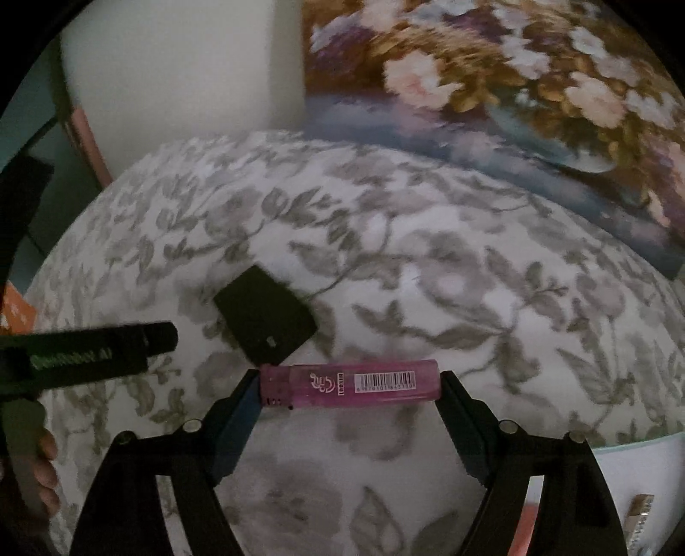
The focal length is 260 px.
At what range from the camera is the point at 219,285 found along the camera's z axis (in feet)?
0.584

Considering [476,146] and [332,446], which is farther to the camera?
[476,146]

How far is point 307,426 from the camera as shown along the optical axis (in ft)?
0.410

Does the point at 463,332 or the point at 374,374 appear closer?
the point at 374,374

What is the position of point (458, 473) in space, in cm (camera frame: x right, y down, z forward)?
(5.6, 8.7, 10.4)

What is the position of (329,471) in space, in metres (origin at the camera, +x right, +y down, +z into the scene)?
(-0.009, 0.084, 0.112)

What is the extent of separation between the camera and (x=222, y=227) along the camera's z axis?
0.714 ft

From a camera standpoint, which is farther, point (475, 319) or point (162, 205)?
point (162, 205)

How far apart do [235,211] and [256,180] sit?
0.057 metres

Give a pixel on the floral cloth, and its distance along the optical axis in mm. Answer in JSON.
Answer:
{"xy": [428, 300], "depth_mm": 159}

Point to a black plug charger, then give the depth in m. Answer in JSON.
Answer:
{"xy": [266, 319], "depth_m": 0.130}

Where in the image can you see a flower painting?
(514, 94)

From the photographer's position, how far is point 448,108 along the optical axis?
21.2 centimetres

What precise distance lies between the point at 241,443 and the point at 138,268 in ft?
0.753

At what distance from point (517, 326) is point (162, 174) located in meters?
0.519

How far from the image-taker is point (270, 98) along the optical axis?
33.9 centimetres

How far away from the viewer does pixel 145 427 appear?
0.122m

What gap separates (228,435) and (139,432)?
0.406 feet

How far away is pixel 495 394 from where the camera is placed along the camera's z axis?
0.122 metres

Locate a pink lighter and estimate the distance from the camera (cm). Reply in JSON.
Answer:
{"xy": [349, 385], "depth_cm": 10.5}

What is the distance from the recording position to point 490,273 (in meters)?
0.167
